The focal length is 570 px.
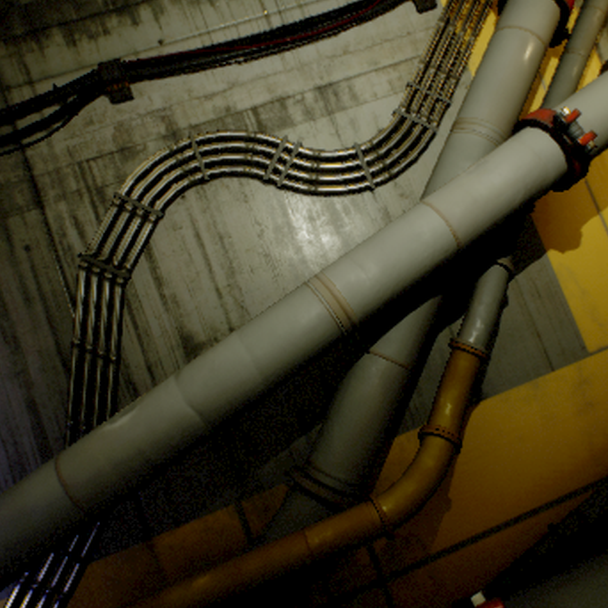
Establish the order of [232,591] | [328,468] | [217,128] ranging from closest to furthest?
[232,591] → [328,468] → [217,128]

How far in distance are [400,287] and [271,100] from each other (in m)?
2.40

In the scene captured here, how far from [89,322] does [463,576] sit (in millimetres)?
3813

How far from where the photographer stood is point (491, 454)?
4.98 m

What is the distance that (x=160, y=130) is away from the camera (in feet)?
16.9

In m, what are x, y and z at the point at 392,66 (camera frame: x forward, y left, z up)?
(5.30, -0.85, 2.27)

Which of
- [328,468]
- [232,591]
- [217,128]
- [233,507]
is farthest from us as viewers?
[217,128]

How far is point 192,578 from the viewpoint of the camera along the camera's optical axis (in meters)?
3.83

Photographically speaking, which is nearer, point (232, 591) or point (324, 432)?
point (232, 591)

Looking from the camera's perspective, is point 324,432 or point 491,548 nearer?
point 324,432

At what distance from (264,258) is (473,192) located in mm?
1954

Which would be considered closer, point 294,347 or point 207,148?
point 294,347

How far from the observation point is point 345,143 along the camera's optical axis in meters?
5.20

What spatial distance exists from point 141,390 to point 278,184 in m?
2.12

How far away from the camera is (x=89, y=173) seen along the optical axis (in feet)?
16.6

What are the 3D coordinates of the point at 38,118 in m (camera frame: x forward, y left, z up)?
(5.10, 2.33, 1.65)

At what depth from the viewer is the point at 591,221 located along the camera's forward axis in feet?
17.2

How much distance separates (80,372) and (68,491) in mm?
1416

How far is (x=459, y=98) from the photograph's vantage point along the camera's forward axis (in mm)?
5297

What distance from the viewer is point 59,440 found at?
4.85 meters

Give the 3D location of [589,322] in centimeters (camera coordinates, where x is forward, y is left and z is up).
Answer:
(514, -265, -17)

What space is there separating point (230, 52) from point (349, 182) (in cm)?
162

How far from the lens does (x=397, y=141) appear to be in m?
5.14
